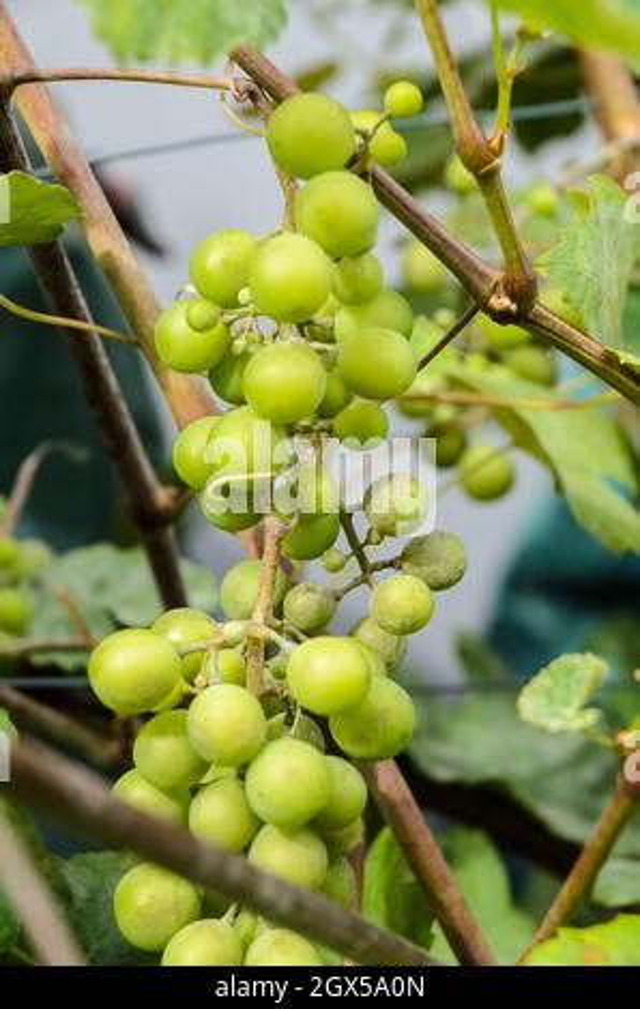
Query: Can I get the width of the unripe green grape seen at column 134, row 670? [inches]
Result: I'd estimate 0.7 in.
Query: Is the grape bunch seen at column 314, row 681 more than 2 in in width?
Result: Yep
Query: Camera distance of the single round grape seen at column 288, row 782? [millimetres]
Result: I'd say 419 mm.
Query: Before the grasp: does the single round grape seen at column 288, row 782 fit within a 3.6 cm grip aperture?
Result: Yep
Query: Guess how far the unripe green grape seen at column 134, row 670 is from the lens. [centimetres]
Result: It's 42.8 cm away.
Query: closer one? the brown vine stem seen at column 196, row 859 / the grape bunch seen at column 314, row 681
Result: That's the brown vine stem.
